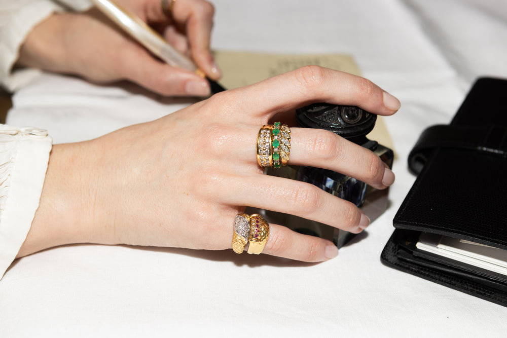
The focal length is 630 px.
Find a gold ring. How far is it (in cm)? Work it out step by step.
Pixel: (280, 145)
Edge pixels: (279, 122), (279, 167)
Size in pixels = 167 − 122 = 45 px
True size ≈ 2.0 cm
Distance from the camera = focal length × true size / size in pixels = 630 × 2.0 / 45 = 28.0 cm
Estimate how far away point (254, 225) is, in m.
0.282
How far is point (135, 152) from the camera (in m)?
0.304
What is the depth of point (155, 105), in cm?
41.0
